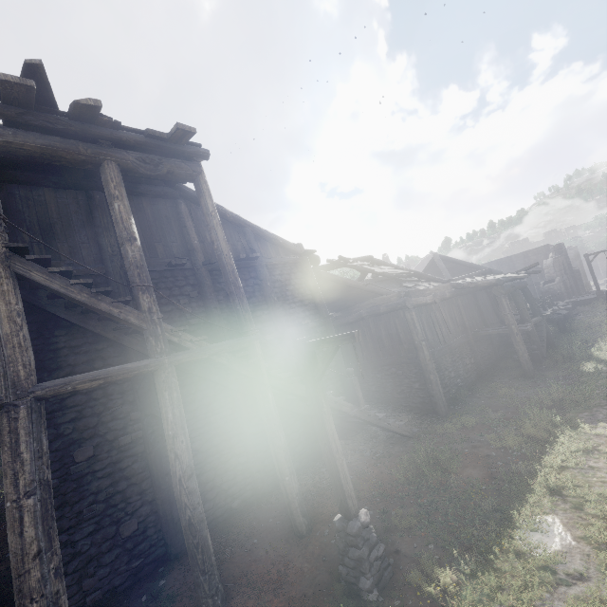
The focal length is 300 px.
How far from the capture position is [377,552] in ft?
18.8

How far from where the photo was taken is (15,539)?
4.55 meters

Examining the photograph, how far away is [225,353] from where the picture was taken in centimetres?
757

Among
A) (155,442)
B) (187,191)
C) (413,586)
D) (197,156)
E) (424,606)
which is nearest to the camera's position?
(424,606)

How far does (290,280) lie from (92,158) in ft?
24.5

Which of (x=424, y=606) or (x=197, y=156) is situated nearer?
(x=424, y=606)

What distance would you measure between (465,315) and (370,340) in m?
5.82

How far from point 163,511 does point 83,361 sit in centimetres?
424

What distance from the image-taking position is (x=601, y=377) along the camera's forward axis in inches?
465

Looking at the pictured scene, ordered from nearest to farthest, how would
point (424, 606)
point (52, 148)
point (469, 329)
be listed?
point (424, 606) → point (52, 148) → point (469, 329)

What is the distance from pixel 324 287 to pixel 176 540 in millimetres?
12653

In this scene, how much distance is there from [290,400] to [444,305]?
9828 mm

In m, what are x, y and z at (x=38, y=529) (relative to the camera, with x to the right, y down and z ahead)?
(-4.11, 3.51, 4.70)

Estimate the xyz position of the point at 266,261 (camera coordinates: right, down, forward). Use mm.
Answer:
(-1435, -1659, 11930)

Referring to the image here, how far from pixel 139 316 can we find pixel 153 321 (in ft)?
0.98

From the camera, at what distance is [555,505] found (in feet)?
20.9

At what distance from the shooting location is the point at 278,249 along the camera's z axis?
12.7 m

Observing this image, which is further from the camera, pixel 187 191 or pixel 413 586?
pixel 187 191

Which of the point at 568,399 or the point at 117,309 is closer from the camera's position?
the point at 117,309

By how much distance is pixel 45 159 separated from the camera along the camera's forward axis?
6.39 m

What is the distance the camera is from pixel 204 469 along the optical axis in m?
8.61

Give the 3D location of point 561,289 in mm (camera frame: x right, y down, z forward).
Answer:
(20544, -1093, 24125)

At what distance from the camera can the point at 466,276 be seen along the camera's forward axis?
1969cm
